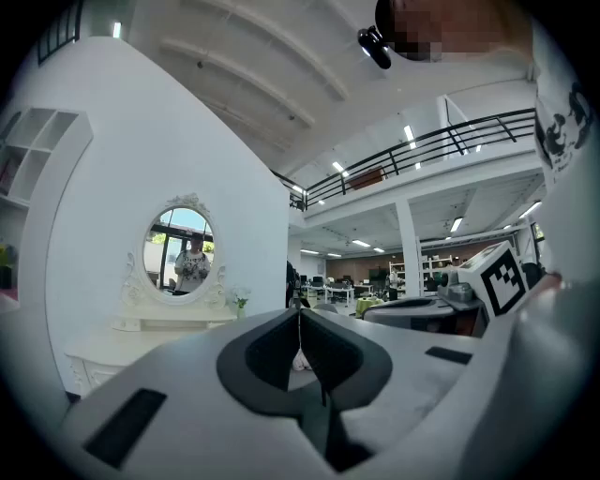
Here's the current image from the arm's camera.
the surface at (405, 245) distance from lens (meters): 2.1
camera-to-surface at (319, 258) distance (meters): 6.2
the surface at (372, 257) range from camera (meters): 6.2
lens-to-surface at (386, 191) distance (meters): 2.6
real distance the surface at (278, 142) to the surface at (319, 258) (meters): 5.0
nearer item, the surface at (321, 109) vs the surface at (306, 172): surface at (321, 109)
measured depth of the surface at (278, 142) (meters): 4.5
